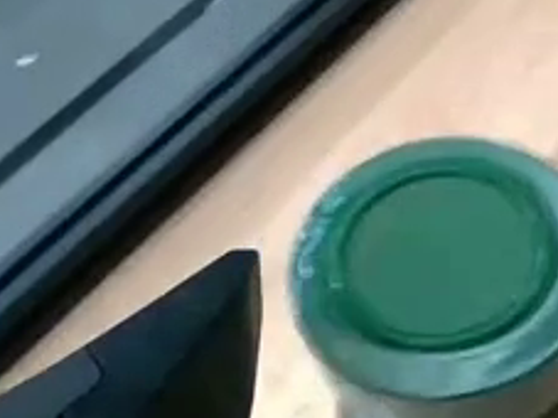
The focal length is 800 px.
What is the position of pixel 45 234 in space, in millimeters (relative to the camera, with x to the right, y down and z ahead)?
(-81, 9, 286)

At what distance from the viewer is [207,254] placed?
0.281 m

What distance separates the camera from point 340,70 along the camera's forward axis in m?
0.321

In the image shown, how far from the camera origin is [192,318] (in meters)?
0.085

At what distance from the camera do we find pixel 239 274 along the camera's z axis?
3.83 inches

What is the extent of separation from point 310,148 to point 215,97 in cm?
4.5

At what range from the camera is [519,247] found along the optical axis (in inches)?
3.88

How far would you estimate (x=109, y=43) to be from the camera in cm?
204.2

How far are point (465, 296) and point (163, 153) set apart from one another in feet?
0.698

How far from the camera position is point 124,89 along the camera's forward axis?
189.7 centimetres

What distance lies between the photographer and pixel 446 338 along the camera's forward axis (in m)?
0.096

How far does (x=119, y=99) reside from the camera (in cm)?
187.4

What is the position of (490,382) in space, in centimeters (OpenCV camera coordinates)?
(2.4, 2.0, 9.1)

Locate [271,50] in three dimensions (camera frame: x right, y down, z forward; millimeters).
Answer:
(-2, -64, 320)

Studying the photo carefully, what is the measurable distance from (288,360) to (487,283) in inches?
6.01
